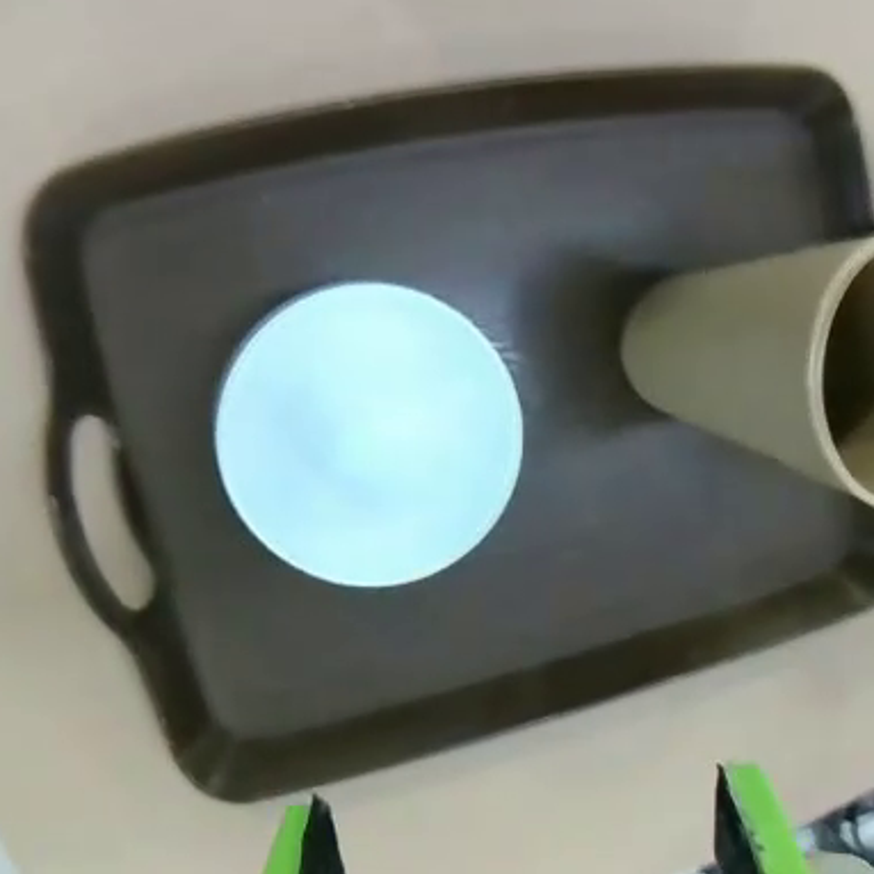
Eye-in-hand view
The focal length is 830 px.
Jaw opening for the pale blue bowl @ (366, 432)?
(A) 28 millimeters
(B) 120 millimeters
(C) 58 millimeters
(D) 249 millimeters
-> (B)
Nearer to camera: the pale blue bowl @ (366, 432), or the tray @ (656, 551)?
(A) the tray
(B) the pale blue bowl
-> (B)
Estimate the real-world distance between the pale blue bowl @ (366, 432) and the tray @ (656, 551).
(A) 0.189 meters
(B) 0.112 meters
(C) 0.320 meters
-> (A)
